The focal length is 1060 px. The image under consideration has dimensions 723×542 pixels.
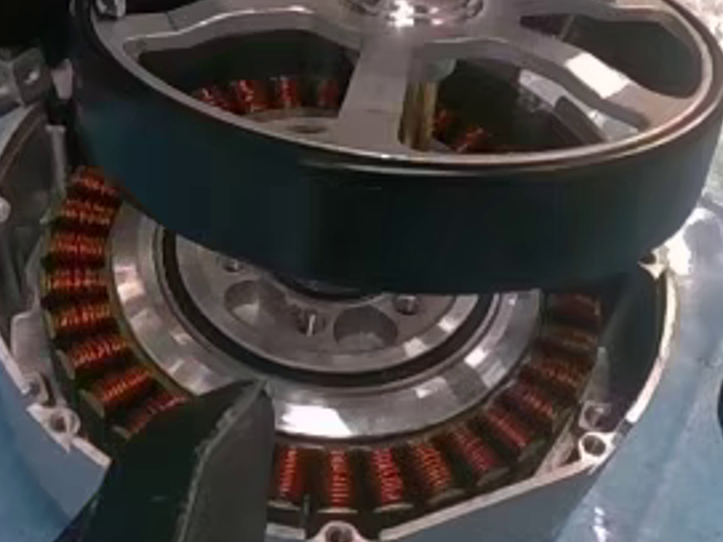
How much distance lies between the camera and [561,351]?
0.140 metres

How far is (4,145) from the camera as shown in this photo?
0.141 metres

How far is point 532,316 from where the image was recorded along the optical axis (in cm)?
14.2

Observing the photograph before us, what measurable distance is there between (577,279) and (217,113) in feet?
0.137

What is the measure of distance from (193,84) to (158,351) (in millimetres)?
35

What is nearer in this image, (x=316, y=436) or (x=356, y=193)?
(x=356, y=193)

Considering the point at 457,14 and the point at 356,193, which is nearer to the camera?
the point at 356,193

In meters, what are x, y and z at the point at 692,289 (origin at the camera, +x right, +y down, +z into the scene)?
(0.060, 0.004, 0.188)

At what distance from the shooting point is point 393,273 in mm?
108

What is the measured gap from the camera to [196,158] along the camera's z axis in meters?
0.110

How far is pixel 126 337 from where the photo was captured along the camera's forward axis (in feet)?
0.436

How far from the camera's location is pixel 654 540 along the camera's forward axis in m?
0.152

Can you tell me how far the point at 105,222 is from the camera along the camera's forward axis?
5.67 inches

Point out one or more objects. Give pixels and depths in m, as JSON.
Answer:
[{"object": "housing", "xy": [329, 449], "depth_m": 0.127}, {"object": "rotor", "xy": [396, 105], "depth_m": 0.124}]

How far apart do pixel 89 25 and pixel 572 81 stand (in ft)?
0.192

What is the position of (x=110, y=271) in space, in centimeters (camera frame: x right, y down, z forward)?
(-3.3, 0.0, 13.9)

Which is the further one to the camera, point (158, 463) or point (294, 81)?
point (294, 81)
